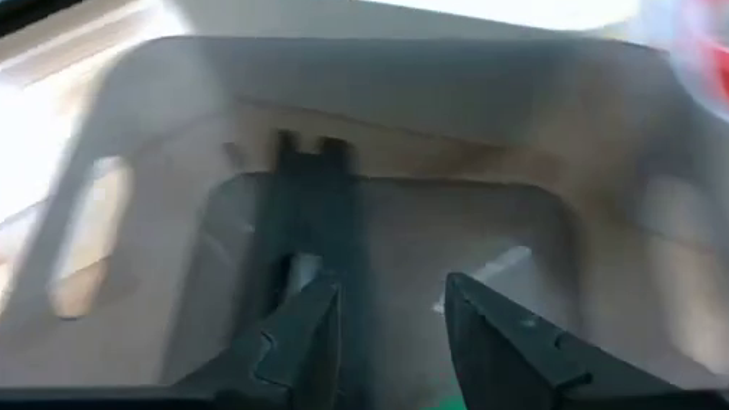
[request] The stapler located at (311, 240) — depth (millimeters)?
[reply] 212
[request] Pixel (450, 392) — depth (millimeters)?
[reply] 190
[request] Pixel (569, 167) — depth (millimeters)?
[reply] 232
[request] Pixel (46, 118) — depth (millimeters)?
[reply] 260
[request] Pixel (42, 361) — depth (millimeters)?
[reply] 194
